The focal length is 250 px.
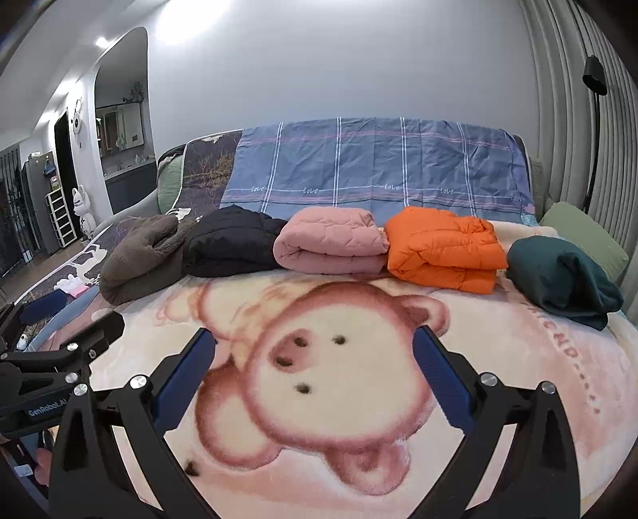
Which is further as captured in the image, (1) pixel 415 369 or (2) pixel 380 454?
(1) pixel 415 369

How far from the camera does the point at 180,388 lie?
7.5 cm

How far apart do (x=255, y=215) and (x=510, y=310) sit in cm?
59.9

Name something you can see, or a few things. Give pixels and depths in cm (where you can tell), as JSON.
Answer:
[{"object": "blanket", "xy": [319, 399], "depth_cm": 23.7}, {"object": "green cushion", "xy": [586, 236]}]

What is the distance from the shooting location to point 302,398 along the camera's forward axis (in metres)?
0.240

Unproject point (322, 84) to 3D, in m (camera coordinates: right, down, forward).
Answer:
(0.031, -0.940, 1.080)

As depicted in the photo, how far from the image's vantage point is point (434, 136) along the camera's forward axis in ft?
3.149

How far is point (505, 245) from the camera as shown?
54.5 centimetres

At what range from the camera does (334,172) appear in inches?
42.27

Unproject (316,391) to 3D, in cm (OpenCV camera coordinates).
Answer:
(-0.1, 14.7, 24.7)

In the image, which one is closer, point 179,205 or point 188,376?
point 188,376

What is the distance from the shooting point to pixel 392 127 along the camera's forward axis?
1.014 m

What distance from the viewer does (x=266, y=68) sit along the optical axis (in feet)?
3.577

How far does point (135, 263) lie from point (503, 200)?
131.6cm

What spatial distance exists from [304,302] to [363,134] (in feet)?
3.185

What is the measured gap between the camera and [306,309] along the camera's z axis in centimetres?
37.0

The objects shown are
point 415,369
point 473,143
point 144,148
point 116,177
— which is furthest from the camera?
point 144,148

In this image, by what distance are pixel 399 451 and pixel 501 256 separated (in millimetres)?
354
